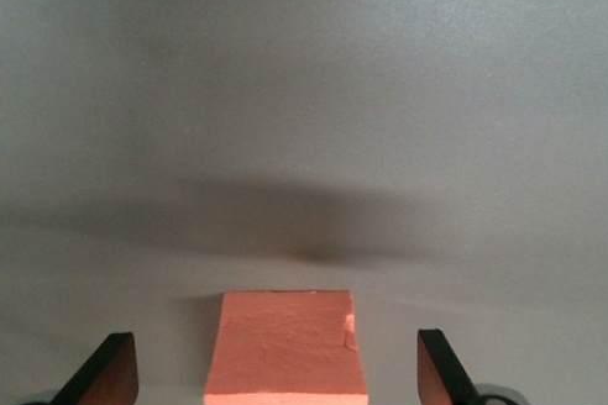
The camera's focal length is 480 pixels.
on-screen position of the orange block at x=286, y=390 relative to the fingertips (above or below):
below
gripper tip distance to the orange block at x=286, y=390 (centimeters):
1.9
